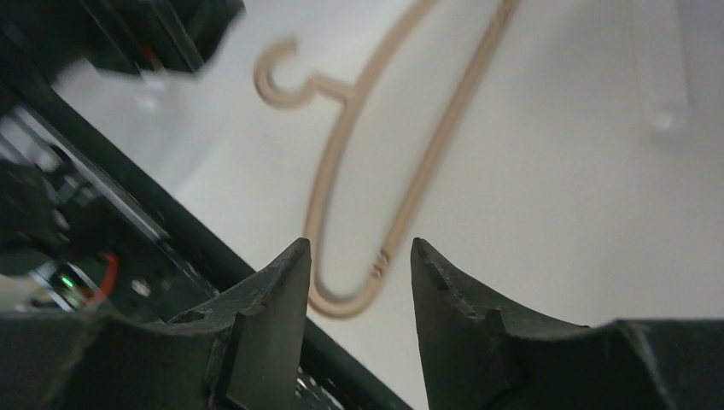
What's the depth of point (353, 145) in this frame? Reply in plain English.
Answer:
It's roughly 37.6 centimeters from the lens.
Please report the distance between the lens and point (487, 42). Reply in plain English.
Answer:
It's 37.5 centimeters away.
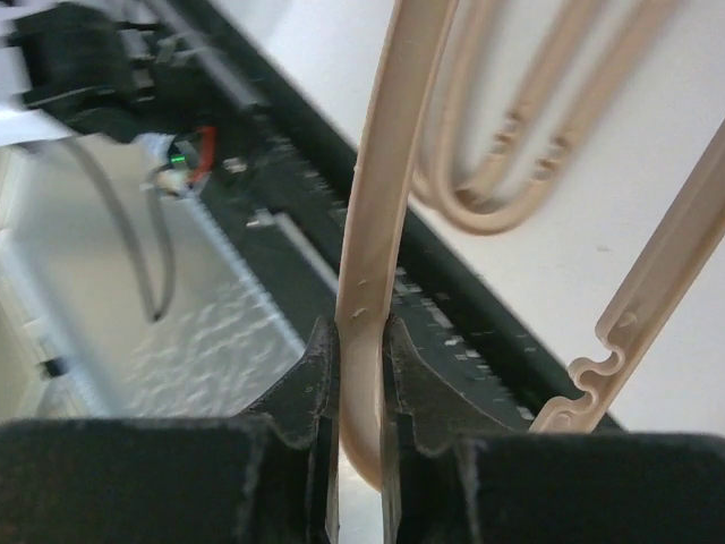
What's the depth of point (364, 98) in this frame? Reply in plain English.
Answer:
It's roughly 36.9 centimeters from the lens.
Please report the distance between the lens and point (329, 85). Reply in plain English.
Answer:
It's 38.6 centimeters away.
